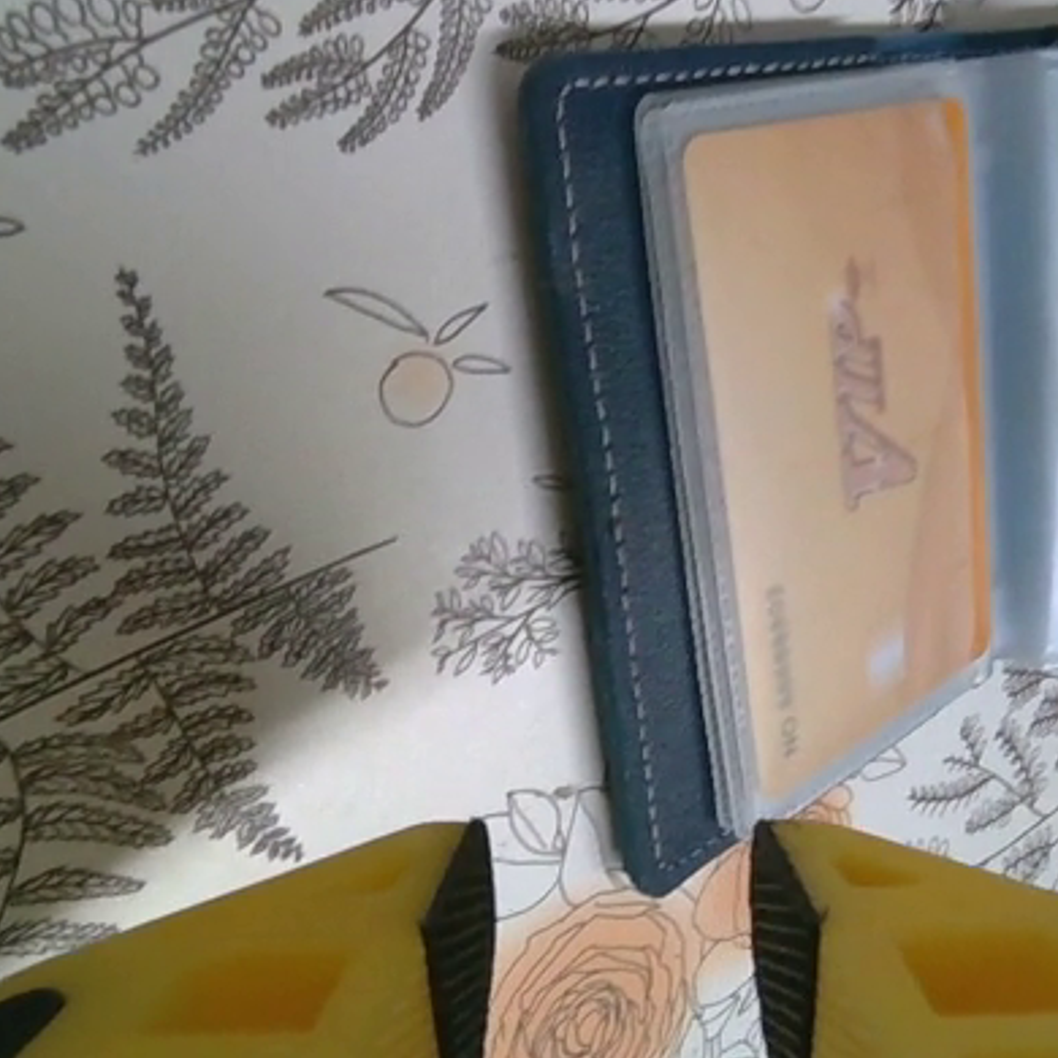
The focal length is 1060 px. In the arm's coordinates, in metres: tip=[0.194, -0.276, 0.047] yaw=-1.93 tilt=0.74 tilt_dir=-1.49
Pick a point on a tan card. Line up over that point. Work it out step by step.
Tan card: at (831, 261)
Where the gripper would land: (433, 747)
Offset right in the picture ≈ 0.053 m
Offset up in the picture ≈ 0.054 m
Picture right, in the arm's axes = (cos(yaw), sin(yaw)) = (cos(-1.93), sin(-1.93)) = (-0.352, -0.936)
Picture up, in the arm's axes = (-sin(yaw), cos(yaw)) = (0.936, -0.352)
Move = offset right × picture right + offset up × picture up = 0.053 × (-0.352, -0.936) + 0.054 × (0.936, -0.352) = (0.032, -0.069) m
Goal = tip + move = (0.194, -0.276) + (0.032, -0.069) = (0.226, -0.345) m
Distance to move = √(0.032² + (-0.069)²) = 0.076 m
Lined up already (within 0.02 m)? 0.076 ≥ 0.02, so no
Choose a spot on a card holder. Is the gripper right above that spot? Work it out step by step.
Card holder: at (649, 633)
Where the gripper would land: (433, 747)
Offset right in the picture ≈ 0.025 m
Offset up in the picture ≈ 0.010 m
Picture right, in the arm's axes = (cos(yaw), sin(yaw)) = (cos(-1.93), sin(-1.93)) = (-0.352, -0.936)
Picture up, in the arm's axes = (-sin(yaw), cos(yaw)) = (0.936, -0.352)
Move = offset right × picture right + offset up × picture up = 0.025 × (-0.352, -0.936) + 0.010 × (0.936, -0.352) = (0.001, -0.027) m
Goal = tip + move = (0.194, -0.276) + (0.001, -0.027) = (0.195, -0.303) m
Distance to move = √(0.001² + (-0.027)²) = 0.027 m
Lined up (within 0.02 m)? 0.027 ≥ 0.02, so no
